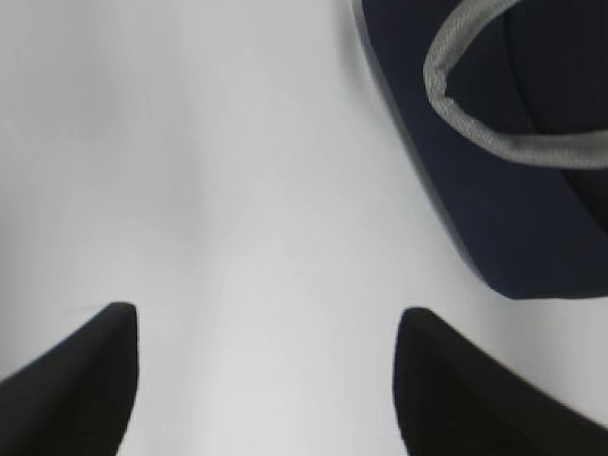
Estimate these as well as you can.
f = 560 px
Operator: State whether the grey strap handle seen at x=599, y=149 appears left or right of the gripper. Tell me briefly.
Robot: Relative to the gripper, the grey strap handle seen at x=599, y=149 is on the right.
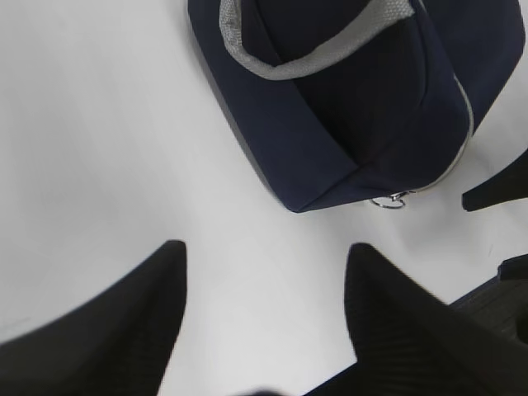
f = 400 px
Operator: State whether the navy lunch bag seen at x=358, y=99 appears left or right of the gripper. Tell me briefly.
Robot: Relative to the gripper, the navy lunch bag seen at x=358, y=99 is on the right.
